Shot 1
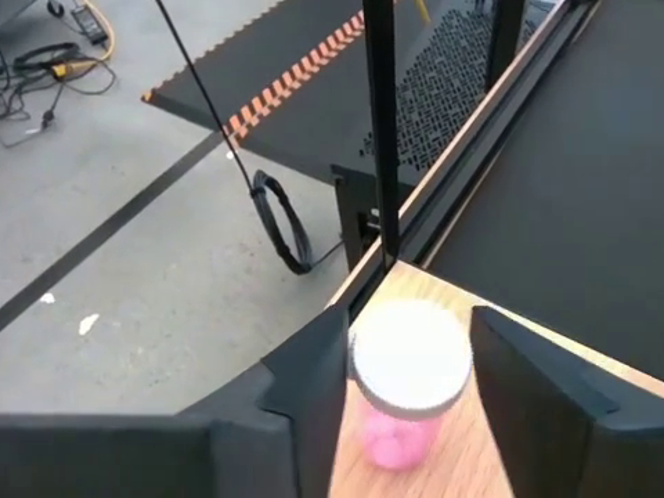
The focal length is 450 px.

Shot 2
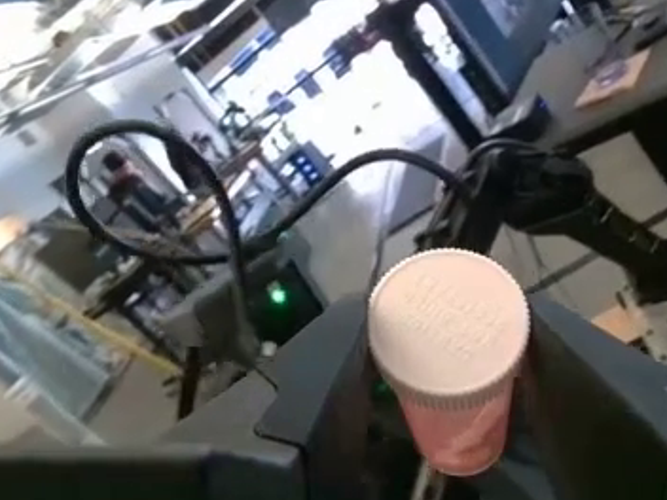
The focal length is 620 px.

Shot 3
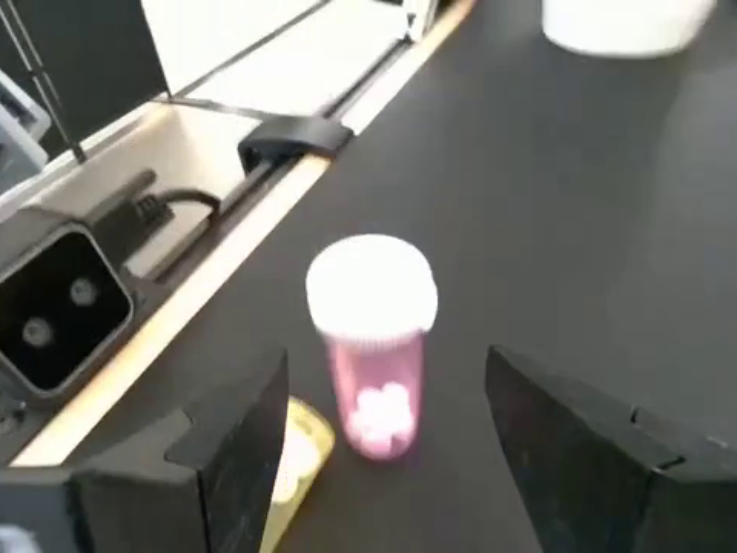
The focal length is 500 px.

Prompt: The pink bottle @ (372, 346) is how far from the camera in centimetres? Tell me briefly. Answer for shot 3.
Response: Maybe 10.2 cm.

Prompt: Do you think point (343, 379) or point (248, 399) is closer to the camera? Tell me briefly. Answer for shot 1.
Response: Point (248, 399) is the nearer one.

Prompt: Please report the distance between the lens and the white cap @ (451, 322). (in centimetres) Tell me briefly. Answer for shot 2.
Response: Maybe 9.7 cm.

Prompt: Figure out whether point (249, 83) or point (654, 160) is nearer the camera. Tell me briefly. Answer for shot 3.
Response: It's point (654, 160).

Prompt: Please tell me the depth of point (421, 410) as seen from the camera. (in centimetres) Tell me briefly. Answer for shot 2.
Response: Its depth is about 10.3 cm.

